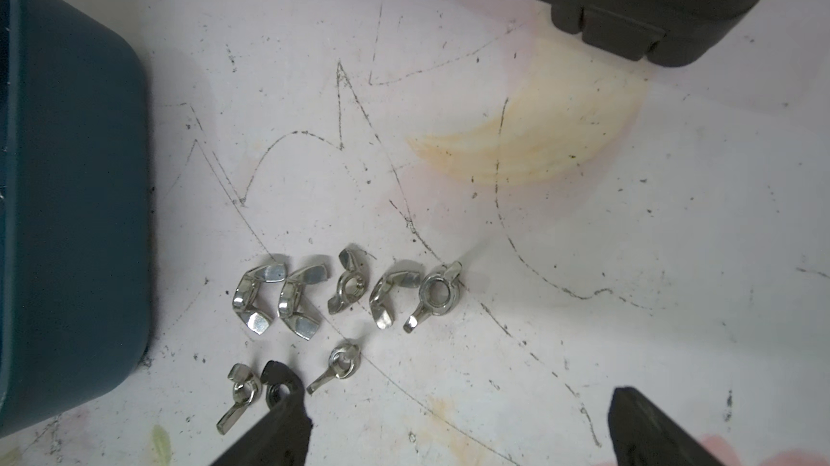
How far does the TCP still need to travel forward to reach the level of the shiny wing nut at x=267, y=274?
a. 4.9 cm
b. 28.3 cm
c. 15.8 cm
d. 8.8 cm
d
What is the separation between the fingertips and the teal storage box at x=74, y=250?
a. 31.8 cm
b. 8.1 cm
c. 20.2 cm
d. 12.8 cm
c
How far to the left or right of where the gripper is pointing is the shiny wing nut at x=267, y=274?
a. right: 10.8 cm
b. left: 10.8 cm
b
